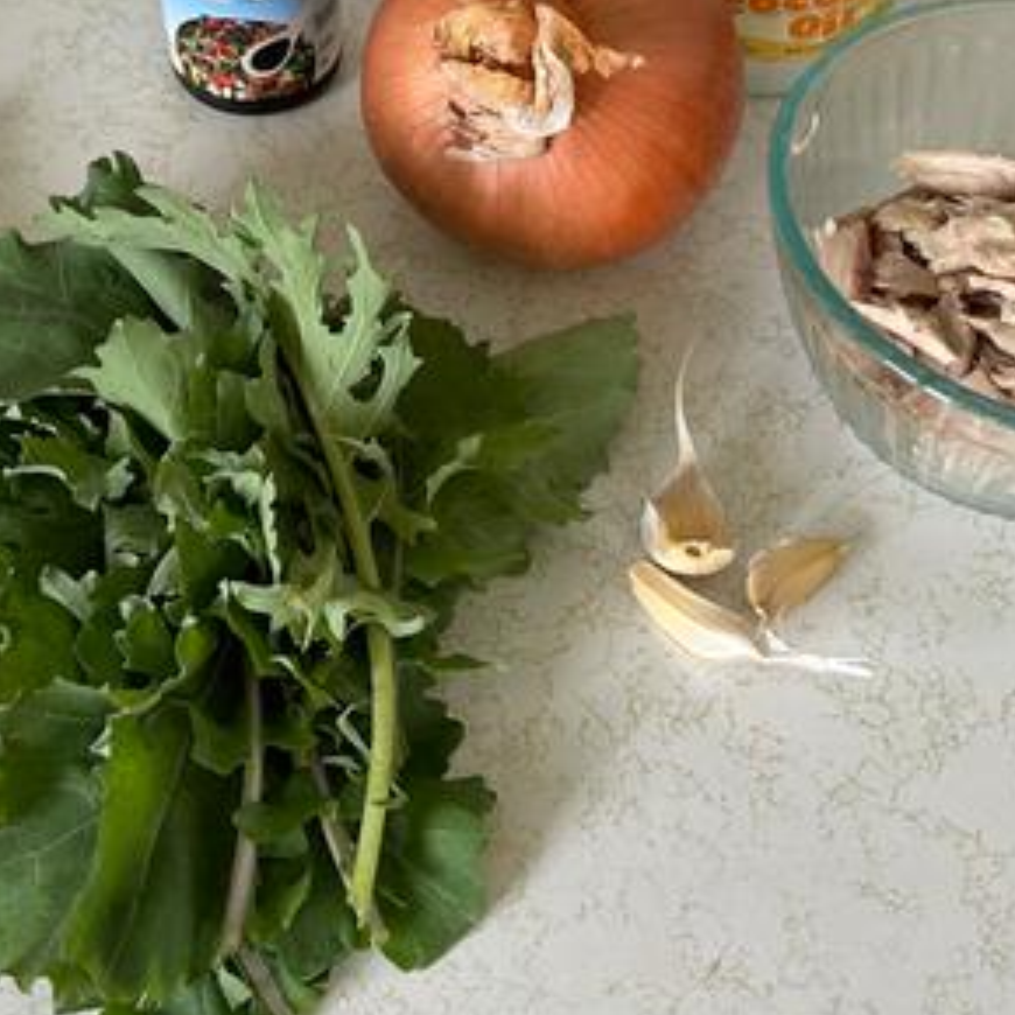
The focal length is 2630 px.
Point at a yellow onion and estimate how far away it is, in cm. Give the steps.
Position in the image: (554, 85)
Endpoints: (365, 64), (743, 103)
Apparent span = sqrt((743 - 365)**2 + (103 - 64)**2) = 380 px
Real span ~ 9.9 cm
Depth = focal length * real span / apparent span = 2630 * 9.9 / 380 = 68.5 cm
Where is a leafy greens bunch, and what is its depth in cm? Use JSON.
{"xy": [218, 603], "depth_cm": 59.1}
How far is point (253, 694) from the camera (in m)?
0.601
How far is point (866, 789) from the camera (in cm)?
63.4
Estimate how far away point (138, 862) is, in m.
0.574
